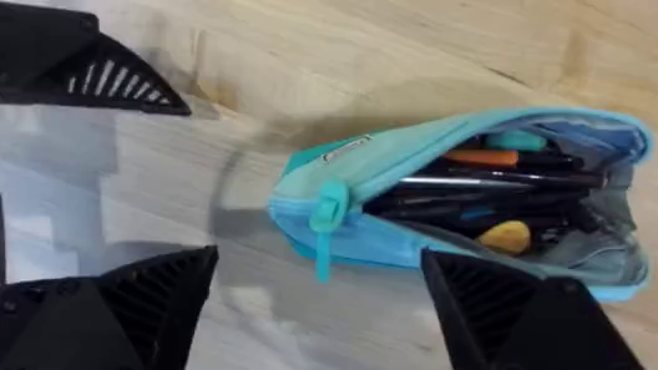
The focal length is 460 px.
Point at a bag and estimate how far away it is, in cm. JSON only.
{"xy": [343, 172], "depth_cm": 26.4}
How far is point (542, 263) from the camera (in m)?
0.30
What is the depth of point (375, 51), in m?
0.33
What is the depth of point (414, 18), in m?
0.32
